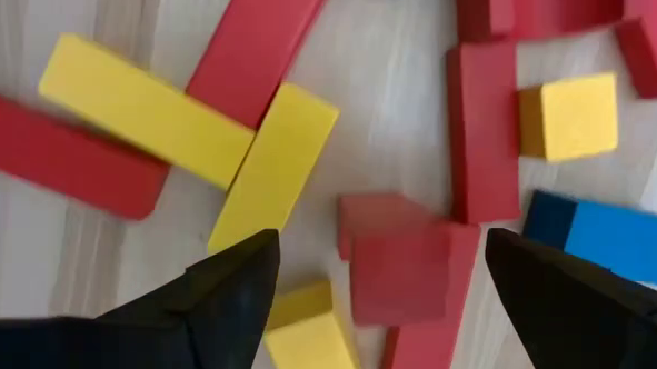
From the camera's view, which side of the blue block located at x=635, y=241 faces away from the red block located at x=89, y=168, left or right, so a sideways reach there won't hit the red block located at x=89, y=168?
Right.
To drag the long yellow block located at x=307, y=338 away from the red block located at x=89, y=168, should I pull it leftward in the picture?
No.
If the blue block located at x=635, y=241 were dragged vertically to the bottom of the photo, would the bottom-left quarter contain it?
No.
